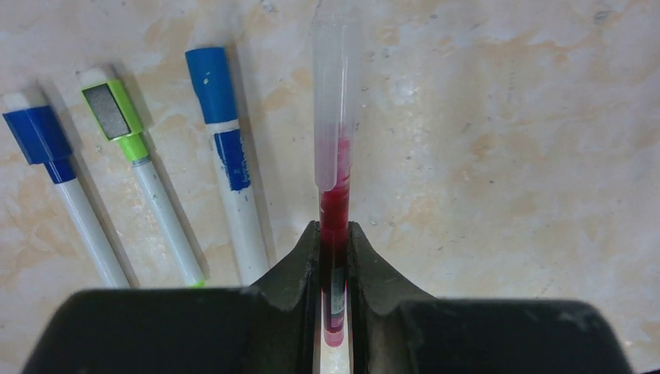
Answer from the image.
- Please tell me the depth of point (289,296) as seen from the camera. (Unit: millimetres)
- 74 mm
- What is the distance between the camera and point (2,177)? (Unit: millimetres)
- 155 mm
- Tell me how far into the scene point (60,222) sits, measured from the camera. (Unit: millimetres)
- 165 mm
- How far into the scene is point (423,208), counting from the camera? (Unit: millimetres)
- 190 mm
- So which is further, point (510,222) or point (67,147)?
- point (510,222)
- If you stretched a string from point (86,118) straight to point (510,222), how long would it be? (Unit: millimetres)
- 231 mm
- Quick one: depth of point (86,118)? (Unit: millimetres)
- 152 mm
